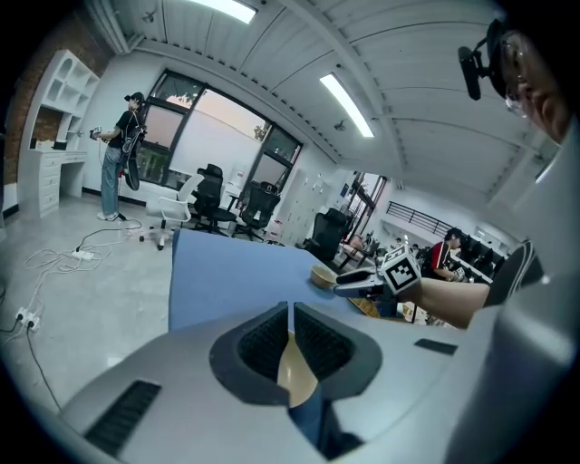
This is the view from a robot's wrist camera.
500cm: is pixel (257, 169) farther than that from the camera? No.
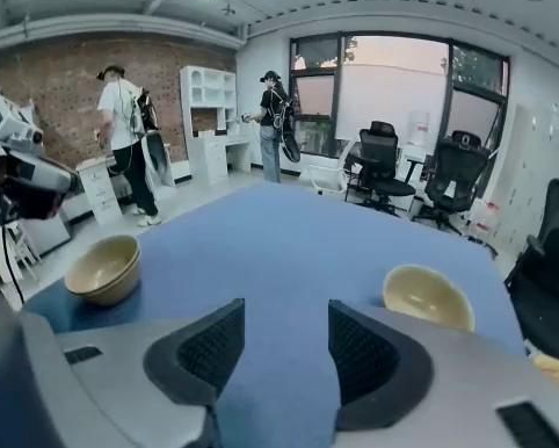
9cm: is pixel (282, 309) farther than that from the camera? Yes.
